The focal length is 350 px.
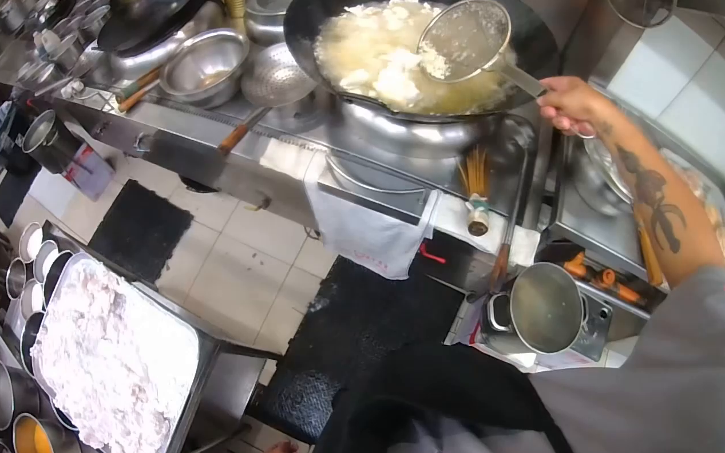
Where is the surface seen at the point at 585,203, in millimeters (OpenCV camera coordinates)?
(583, -69, 788)

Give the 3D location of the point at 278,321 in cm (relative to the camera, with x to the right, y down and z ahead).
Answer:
(-36.5, 40.6, 145.6)

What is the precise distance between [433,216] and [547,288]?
0.496m

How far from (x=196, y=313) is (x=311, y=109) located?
1.075m

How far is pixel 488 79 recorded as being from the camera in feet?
2.589

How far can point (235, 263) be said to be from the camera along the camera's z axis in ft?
5.186

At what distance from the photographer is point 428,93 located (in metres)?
0.755

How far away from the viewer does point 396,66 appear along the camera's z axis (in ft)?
2.422

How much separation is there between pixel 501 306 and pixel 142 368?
0.914 m

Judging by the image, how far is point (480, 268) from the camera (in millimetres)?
1456

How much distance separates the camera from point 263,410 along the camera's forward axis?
4.209ft

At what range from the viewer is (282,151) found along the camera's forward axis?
87.2cm

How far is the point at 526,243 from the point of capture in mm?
769

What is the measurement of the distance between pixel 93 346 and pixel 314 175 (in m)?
0.633

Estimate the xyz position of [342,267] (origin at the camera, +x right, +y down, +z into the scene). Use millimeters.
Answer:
(-90, 184, 1577)

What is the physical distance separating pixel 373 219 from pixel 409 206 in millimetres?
126

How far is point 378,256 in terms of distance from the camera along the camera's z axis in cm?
109.2
